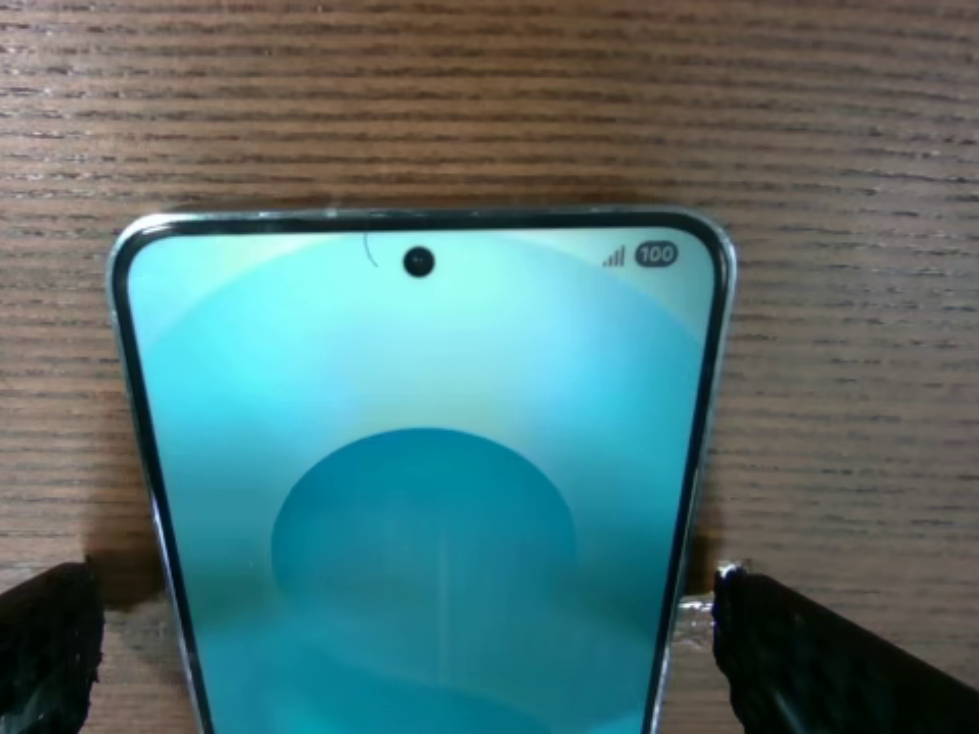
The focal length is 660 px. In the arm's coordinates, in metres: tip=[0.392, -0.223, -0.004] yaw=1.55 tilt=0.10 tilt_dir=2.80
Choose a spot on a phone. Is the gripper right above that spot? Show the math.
Phone: pixel (423, 376)
Spot straight below the gripper: (414, 603)
Offset right in the picture: about 0.000 m
Offset up in the picture: about 0.037 m
Picture right, in the arm's axes = (cos(yaw), sin(yaw)) = (cos(1.55), sin(1.55)) = (0.021, 1.000)
Picture up, in the arm's axes = (-sin(yaw), cos(yaw)) = (-1.000, 0.021)
Move = offset right * picture right + offset up * picture up = 0.000 * (0.021, 1.000) + 0.037 * (-1.000, 0.021) = (-0.037, 0.001) m
Goal = tip + move = (0.392, -0.223) + (-0.037, 0.001) = (0.355, -0.222) m
Distance to move = sqrt((-0.037)^2 + 0.001^2) = 0.037 m
Lined up (within 0.02 m)? 0.037 >= 0.02, so no
